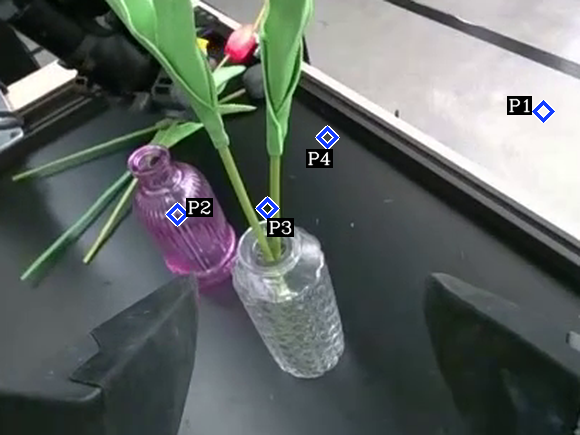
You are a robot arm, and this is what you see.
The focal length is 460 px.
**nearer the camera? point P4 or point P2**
point P2

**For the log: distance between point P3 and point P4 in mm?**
approximately 106mm

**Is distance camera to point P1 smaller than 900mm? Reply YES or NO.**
NO

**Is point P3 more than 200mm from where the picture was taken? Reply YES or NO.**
YES

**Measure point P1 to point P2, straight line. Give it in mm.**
approximately 1657mm

